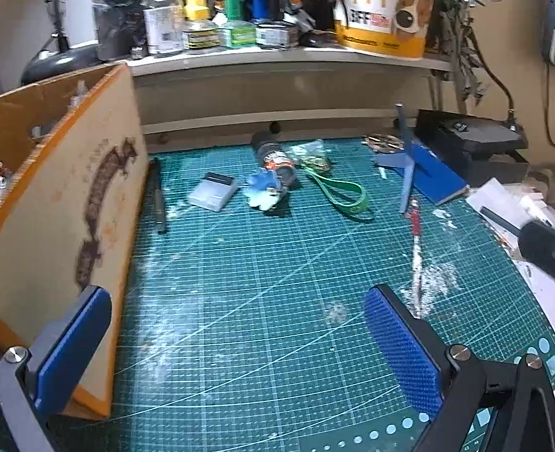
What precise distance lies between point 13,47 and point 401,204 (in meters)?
0.732

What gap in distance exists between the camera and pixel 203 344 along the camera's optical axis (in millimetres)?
214

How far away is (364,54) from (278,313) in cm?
33.6

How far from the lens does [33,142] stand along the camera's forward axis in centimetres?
32.1

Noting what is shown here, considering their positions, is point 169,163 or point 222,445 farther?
point 169,163

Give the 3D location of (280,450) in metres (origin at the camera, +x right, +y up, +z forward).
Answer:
(0.007, -0.144, 0.158)

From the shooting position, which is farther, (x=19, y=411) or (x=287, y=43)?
(x=287, y=43)

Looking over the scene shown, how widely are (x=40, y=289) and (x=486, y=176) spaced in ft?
1.624

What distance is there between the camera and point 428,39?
39.4cm

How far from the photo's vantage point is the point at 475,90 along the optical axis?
15.08 inches

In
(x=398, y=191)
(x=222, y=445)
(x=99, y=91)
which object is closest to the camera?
(x=222, y=445)

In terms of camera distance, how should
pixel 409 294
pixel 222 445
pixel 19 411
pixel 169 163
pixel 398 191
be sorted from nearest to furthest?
1. pixel 19 411
2. pixel 222 445
3. pixel 409 294
4. pixel 398 191
5. pixel 169 163

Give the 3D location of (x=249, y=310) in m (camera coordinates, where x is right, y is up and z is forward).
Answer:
(-0.022, -0.068, 0.239)

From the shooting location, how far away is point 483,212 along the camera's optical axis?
0.329 metres

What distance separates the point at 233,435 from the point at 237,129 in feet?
1.361

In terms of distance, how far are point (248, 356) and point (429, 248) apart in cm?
21.0

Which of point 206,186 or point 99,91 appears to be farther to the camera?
point 206,186

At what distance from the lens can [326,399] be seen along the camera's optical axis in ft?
0.609

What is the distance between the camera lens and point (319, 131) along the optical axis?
0.470m

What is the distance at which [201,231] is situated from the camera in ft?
1.002

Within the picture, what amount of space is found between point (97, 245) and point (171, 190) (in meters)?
0.165

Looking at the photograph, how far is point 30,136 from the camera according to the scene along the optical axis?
1.028 feet

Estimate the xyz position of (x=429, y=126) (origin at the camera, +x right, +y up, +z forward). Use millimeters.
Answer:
(257, 156, 442)
